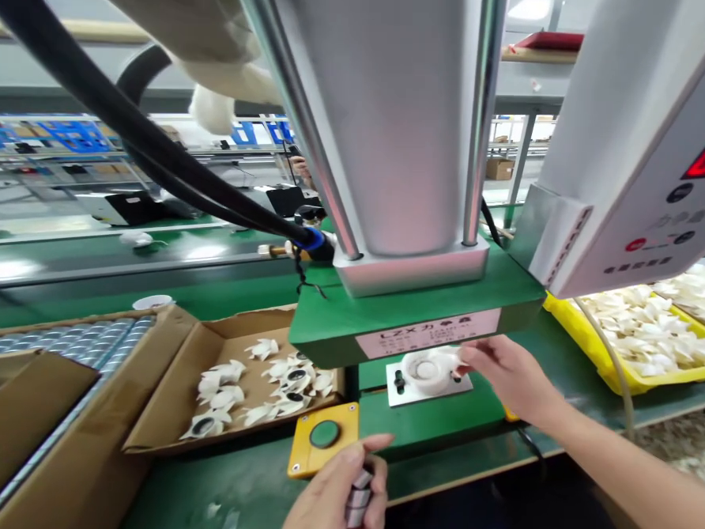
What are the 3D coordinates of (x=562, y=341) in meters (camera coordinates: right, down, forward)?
(0.349, 0.181, 0.345)

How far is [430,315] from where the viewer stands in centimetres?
11.2

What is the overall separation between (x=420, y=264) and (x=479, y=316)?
0.146 ft

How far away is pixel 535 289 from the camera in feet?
0.348

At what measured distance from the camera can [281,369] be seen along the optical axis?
0.444 metres

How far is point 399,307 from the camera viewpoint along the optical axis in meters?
0.121

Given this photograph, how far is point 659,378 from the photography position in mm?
214

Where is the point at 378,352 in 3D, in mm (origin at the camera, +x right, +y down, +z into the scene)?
(13, 57, 128)

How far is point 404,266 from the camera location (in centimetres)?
11.9

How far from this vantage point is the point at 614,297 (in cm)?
30.9

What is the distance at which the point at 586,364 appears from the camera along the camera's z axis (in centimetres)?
30.5

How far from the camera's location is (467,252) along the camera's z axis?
113mm

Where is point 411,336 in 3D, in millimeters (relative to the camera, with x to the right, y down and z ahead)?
(28, 46, 120)
